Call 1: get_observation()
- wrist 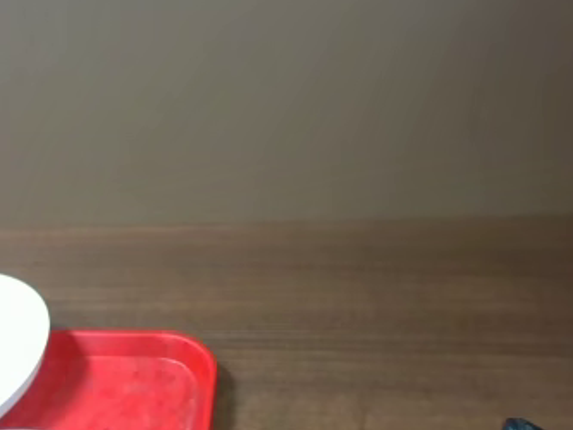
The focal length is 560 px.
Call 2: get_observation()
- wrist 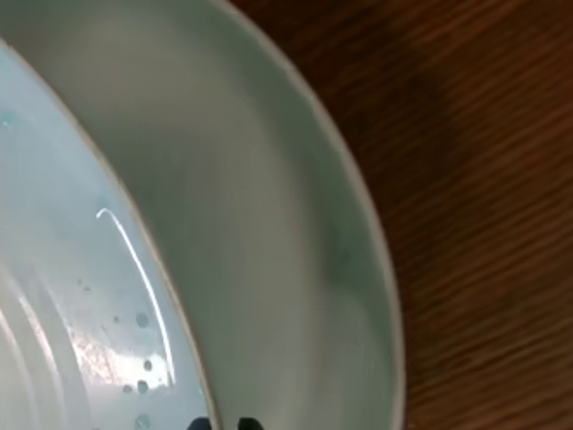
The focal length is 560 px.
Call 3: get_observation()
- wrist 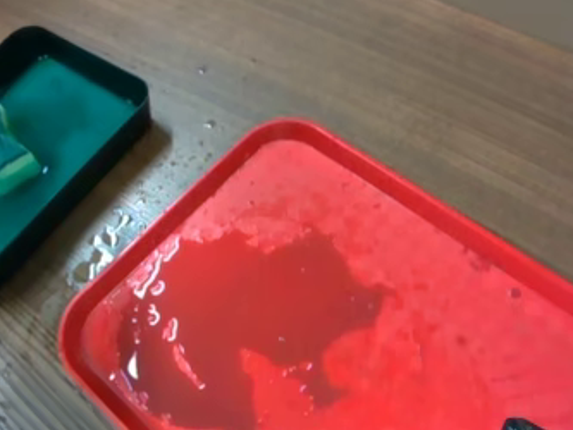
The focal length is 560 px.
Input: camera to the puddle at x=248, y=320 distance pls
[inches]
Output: ~17.3 inches
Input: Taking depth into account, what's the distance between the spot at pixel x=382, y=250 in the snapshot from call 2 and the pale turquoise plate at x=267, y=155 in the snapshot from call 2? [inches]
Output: ~1.3 inches
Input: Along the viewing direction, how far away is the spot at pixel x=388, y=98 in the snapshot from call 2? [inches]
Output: ~5.0 inches
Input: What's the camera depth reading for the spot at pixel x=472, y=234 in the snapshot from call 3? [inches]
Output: ~18.2 inches
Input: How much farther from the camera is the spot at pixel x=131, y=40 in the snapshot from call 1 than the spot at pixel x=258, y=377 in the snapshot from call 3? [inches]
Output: 4.9 inches
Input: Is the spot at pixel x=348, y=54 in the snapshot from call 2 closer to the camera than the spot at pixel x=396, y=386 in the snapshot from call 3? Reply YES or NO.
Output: YES
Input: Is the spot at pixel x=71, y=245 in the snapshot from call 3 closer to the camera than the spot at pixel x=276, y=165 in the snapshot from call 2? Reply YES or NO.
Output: NO
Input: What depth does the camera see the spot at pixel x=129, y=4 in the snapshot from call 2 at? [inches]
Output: ~5.0 inches
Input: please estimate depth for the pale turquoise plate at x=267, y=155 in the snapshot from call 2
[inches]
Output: ~5.0 inches
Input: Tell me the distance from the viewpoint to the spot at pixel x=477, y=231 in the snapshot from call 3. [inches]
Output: ~18.1 inches
